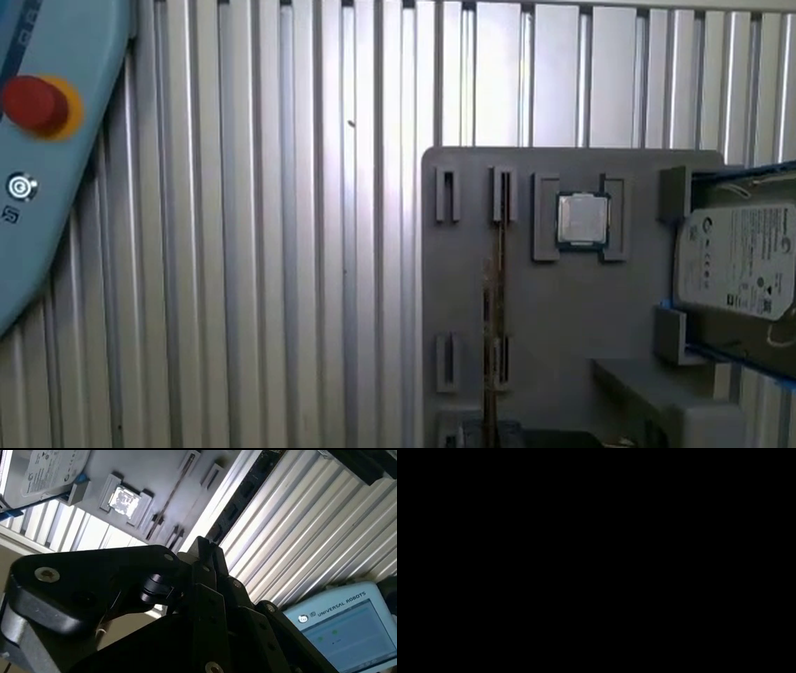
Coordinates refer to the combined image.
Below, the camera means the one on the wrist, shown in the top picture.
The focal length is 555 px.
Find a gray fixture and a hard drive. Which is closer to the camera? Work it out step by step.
Gray fixture: pixel (588, 321), depth ~ 37.9 cm
Hard drive: pixel (764, 273), depth ~ 28.2 cm
Depths: 28.2 < 37.9
Answer: hard drive
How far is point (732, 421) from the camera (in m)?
0.248
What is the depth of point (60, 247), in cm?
36.1
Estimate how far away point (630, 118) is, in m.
0.375
